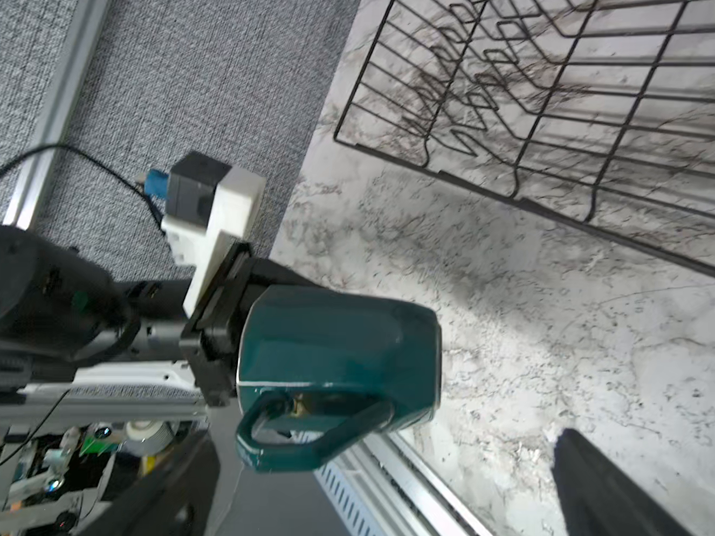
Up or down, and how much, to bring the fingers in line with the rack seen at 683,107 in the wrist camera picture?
5.1cm up
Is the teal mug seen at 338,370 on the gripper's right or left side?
left
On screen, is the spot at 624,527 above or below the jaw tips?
below
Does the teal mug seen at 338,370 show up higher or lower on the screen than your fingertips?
higher
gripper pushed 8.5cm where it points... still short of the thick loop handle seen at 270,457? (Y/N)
N
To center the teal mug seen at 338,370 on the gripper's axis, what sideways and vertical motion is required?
2.2cm to the left / 5.5cm down
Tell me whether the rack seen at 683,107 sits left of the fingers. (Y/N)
N
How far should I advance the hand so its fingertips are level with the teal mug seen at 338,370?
~8.4cm
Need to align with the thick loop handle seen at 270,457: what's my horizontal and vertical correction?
5.0cm to the left / 6.7cm down
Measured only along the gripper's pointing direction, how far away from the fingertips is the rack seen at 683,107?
~24.1cm
